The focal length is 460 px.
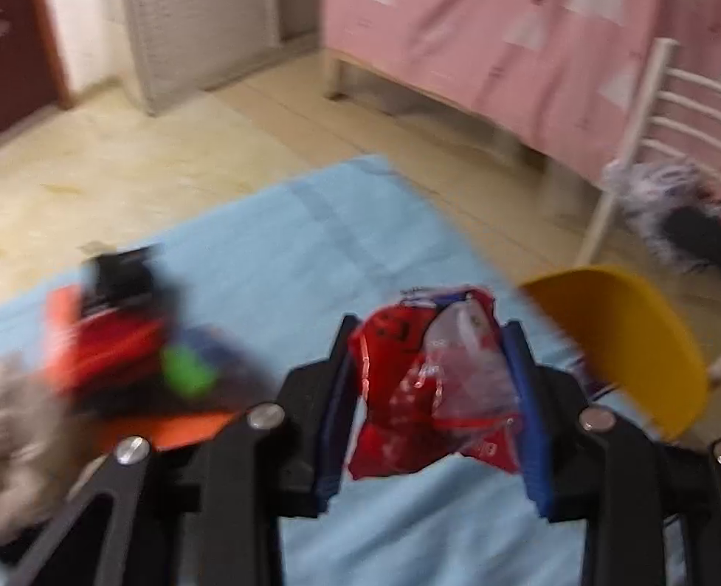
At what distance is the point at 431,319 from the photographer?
10.7 centimetres

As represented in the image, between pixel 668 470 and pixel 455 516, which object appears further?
pixel 455 516

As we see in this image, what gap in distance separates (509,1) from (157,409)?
1404 mm

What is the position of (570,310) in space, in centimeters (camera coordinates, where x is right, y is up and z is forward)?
(23.7, -2.5, 47.9)

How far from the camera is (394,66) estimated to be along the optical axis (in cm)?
153.6

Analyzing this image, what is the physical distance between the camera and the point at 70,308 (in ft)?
0.865

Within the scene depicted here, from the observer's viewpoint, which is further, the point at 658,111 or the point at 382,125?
the point at 382,125

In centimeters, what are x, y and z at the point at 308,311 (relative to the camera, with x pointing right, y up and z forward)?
(-3.4, -1.2, 29.3)

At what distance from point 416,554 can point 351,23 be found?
70.74 inches

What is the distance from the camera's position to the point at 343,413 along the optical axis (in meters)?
0.093

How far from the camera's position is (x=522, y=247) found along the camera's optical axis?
52.97 inches

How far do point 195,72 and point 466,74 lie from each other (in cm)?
135.5

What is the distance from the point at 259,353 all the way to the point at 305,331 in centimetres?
3.2

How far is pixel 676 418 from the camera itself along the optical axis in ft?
1.236

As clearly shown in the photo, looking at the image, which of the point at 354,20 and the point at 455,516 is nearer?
the point at 455,516

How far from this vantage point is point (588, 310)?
478mm

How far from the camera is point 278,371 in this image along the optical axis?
266mm

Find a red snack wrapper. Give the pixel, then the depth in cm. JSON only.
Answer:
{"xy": [424, 389], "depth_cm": 9.9}
